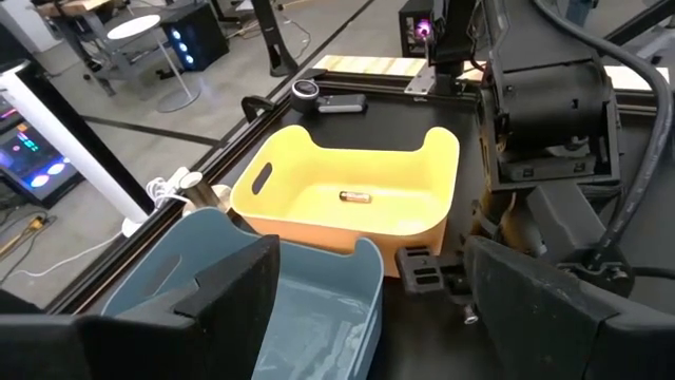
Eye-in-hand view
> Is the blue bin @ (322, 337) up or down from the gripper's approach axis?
To aim directly at the blue bin @ (322, 337), the end effector must shift, in its own frame, down.
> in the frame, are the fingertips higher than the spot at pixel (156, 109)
No.
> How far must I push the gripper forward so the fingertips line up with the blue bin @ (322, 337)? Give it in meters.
Looks like 0.235 m.
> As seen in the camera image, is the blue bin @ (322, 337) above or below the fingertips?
In the camera image, the blue bin @ (322, 337) is below the fingertips.
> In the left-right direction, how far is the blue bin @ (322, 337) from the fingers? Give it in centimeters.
Roughly 3.3 cm left for the blue bin @ (322, 337).
